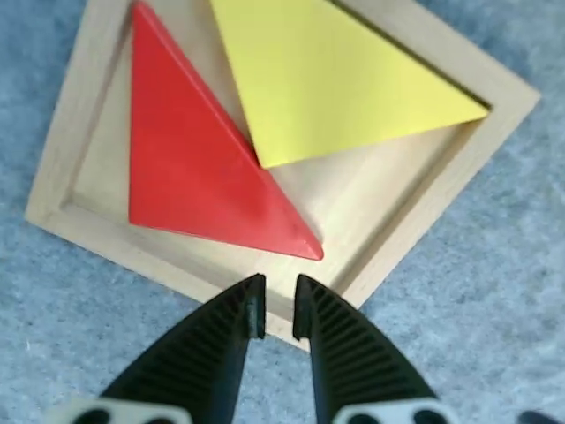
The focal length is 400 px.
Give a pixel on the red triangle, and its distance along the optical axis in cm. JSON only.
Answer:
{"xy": [185, 167], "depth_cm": 13.1}

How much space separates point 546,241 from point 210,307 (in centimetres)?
12.2

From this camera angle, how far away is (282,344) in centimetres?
17.1

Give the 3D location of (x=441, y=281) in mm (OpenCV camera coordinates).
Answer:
(57, 26, 154)

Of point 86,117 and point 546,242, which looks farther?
point 546,242

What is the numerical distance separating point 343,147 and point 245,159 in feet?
0.104

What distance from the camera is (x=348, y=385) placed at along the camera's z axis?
3.26 inches

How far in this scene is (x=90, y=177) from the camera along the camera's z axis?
0.451 ft

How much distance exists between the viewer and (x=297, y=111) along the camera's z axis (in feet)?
0.387

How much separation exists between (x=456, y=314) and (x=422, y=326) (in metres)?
0.014

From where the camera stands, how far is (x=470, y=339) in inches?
6.55

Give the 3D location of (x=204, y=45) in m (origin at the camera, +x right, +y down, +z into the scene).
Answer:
(-0.026, -0.049, 0.117)

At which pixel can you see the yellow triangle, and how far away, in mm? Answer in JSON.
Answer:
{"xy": [327, 80], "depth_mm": 114}

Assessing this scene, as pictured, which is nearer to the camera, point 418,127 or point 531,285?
point 418,127

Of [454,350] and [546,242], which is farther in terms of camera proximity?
[454,350]

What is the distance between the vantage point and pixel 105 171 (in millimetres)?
136

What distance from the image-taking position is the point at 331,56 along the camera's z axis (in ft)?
0.363

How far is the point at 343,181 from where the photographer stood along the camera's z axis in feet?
0.444

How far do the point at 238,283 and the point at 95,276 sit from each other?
76 mm
